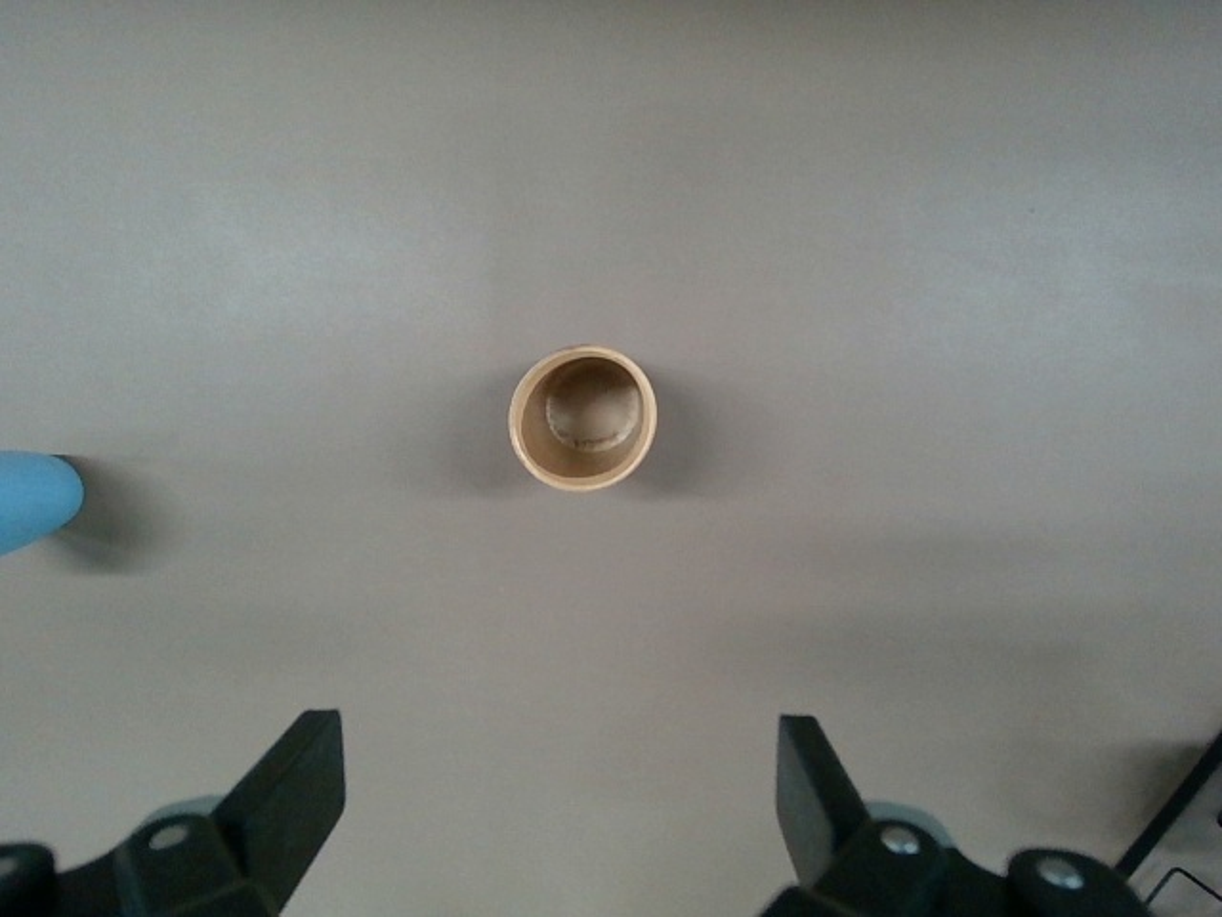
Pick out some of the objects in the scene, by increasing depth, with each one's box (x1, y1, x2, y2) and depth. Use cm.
1. blue cylindrical object: [0, 451, 84, 554], 49.8 cm
2. beige cup: [510, 346, 657, 491], 52.4 cm

